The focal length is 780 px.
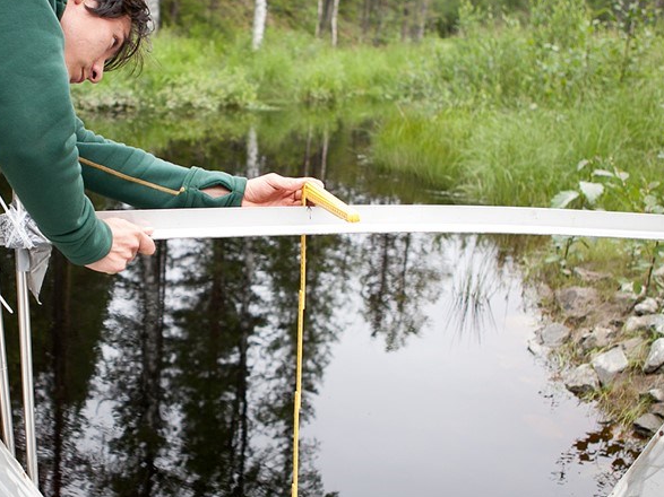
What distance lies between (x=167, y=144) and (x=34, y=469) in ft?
22.6

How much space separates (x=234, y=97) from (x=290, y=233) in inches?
486

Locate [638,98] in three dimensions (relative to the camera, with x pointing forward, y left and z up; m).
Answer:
(6.06, -2.39, 1.17)

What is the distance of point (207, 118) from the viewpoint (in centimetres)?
1169

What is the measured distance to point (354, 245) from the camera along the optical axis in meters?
5.82

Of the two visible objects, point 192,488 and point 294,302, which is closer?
point 192,488

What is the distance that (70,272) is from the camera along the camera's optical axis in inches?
190

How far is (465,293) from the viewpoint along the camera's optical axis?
475 centimetres

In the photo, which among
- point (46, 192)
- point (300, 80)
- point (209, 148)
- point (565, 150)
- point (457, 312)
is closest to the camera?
point (46, 192)

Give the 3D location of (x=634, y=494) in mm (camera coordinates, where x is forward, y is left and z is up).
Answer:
(2052, -789, -642)

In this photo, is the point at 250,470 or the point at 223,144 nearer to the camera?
the point at 250,470

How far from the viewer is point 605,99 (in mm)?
6373

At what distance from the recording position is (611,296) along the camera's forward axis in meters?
4.14

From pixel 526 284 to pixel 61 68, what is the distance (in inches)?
156

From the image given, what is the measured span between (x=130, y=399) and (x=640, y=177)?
337cm

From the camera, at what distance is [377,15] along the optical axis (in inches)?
1251

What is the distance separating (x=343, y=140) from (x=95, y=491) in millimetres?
7793

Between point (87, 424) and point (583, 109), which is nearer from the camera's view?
point (87, 424)

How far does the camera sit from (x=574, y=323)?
4.09 m

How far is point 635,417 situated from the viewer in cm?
320

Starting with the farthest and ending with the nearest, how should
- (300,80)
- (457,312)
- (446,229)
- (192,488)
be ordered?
(300,80) > (457,312) > (192,488) > (446,229)

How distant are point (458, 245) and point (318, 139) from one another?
4.78 m

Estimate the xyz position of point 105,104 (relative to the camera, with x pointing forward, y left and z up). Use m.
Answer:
(10.56, 3.04, 1.94)
